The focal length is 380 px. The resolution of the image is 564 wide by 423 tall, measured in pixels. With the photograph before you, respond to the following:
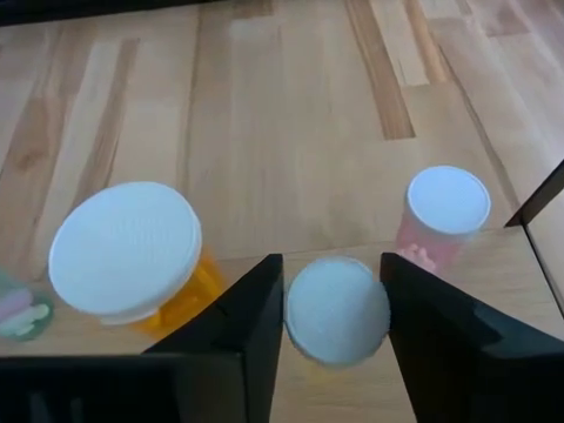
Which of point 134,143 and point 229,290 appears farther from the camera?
point 134,143

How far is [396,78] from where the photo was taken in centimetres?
29.7

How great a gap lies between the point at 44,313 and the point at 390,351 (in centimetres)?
15.2

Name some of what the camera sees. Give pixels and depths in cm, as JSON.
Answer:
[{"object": "pinkish bottle", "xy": [443, 210], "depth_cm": 11.8}, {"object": "small white-capped bottle", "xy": [336, 309], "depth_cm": 9.1}, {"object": "broad white cap", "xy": [126, 252], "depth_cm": 11.6}]

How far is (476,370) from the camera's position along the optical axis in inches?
2.32

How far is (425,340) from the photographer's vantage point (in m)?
0.076

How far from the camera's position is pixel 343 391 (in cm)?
14.9

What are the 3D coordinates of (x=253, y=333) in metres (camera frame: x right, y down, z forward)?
(-0.005, 0.021, 0.065)

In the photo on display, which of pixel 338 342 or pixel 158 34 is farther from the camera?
pixel 158 34

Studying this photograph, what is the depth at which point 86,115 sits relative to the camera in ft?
1.023

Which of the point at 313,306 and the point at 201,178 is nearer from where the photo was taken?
the point at 313,306

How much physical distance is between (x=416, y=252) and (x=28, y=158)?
28.9cm

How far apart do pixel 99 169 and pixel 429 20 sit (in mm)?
301

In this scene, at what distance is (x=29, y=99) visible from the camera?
0.329 m

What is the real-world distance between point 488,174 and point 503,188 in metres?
0.013

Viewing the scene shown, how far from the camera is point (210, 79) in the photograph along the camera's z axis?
0.319 meters

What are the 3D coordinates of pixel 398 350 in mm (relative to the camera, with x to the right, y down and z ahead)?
(29, 34, 92)

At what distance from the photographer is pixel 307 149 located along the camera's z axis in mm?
270
